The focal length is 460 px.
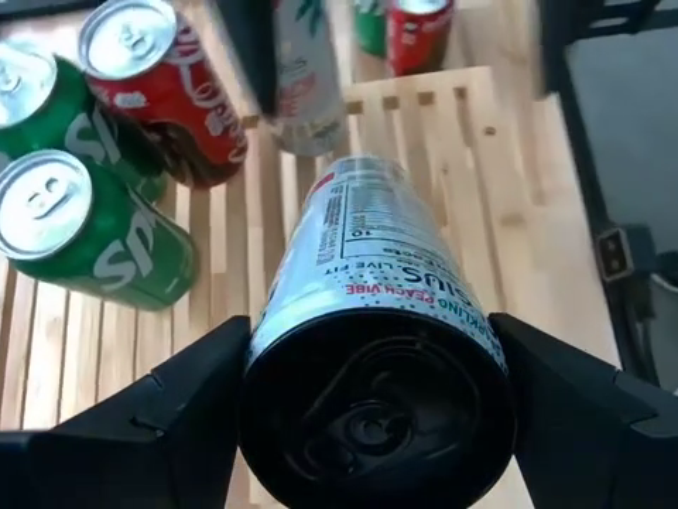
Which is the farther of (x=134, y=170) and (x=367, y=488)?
(x=134, y=170)

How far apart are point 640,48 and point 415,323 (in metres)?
1.841

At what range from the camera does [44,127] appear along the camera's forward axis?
9.09 inches

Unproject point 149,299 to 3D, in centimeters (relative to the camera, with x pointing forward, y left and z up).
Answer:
(27.9, 11.7, -2.8)

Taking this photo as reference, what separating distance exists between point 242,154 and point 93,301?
151 mm

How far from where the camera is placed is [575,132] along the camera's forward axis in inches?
19.56

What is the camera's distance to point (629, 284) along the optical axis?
1.342 ft

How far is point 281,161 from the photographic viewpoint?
13.51 inches

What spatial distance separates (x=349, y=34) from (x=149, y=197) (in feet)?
1.252

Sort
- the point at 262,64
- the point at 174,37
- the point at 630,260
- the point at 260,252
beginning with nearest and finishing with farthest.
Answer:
the point at 262,64 < the point at 174,37 < the point at 260,252 < the point at 630,260

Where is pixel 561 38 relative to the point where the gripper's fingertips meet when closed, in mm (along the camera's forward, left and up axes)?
(16, -53, 79)

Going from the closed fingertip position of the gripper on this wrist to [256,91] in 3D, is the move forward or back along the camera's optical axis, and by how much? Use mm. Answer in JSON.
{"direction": "forward", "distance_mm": 34}

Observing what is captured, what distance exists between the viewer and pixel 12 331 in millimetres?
324

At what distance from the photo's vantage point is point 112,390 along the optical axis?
0.307 metres

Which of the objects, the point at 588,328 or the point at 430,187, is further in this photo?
the point at 588,328

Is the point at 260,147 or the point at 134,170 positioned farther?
the point at 260,147

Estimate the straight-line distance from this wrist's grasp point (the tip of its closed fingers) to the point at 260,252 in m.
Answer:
0.224

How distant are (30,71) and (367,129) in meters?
0.215

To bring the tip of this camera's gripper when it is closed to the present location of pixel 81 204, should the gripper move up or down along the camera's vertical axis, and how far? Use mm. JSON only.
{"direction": "up", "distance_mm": 43}

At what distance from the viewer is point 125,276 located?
241 mm

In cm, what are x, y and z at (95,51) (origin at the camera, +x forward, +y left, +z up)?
(23.5, 12.8, 10.6)

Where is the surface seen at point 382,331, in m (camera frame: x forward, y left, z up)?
(0.081, -0.008, -0.014)

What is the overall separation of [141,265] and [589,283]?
40.1cm

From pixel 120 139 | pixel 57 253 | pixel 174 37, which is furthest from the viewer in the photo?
pixel 120 139

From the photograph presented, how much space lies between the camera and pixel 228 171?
1.069 ft

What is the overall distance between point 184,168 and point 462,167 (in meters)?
0.195

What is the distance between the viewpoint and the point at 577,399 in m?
0.071
